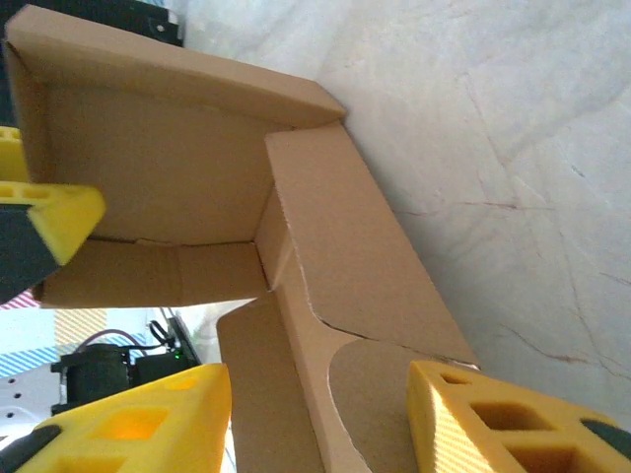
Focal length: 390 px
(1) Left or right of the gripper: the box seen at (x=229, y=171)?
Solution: left
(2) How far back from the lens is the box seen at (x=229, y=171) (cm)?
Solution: 26.0
